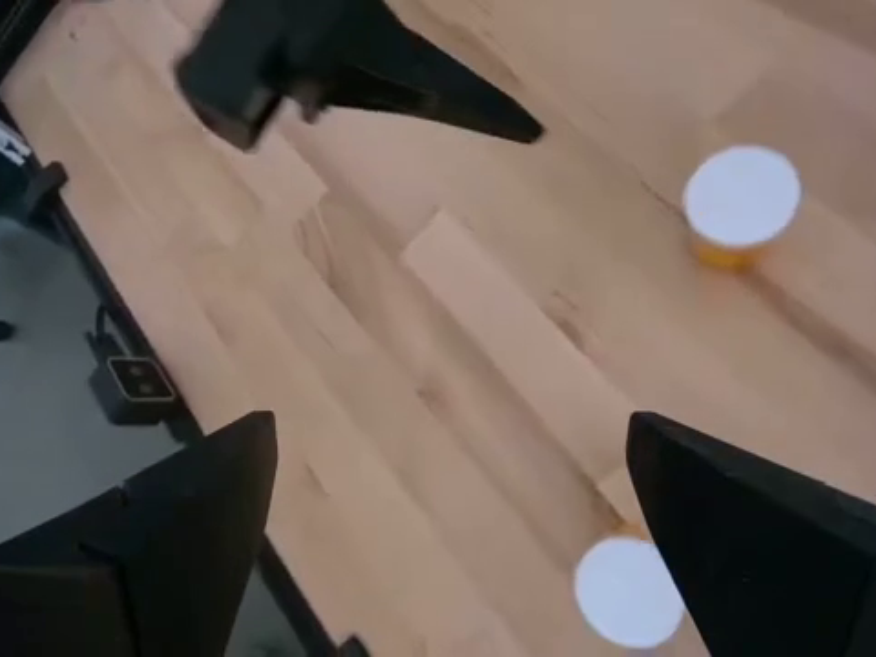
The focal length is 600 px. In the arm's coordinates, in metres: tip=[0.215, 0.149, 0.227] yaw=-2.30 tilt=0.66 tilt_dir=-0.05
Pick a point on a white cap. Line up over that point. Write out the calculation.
White cap: pixel (741, 194)
Spot straight below the gripper: (616, 421)
Gap right in the image ≈ 0.064 m
Gap up in the image ≈ 0.098 m
Image right, in the arm's axes = (cos(yaw), sin(yaw)) = (cos(-2.30), sin(-2.30)) = (-0.666, -0.746)
Image up, in the arm's axes = (-sin(yaw), cos(yaw)) = (0.746, -0.666)
Move = gap right × image right + gap up × image up = 0.064 × (-0.666, -0.746) + 0.098 × (0.746, -0.666) = (0.030, -0.113) m
New position = tip + move = (0.215, 0.149) + (0.030, -0.113) = (0.245, 0.036) m
Distance to move = √(0.030² + (-0.113)²) = 0.117 m
Already lined up (within 0.02 m)? 0.117 ≥ 0.02, so no
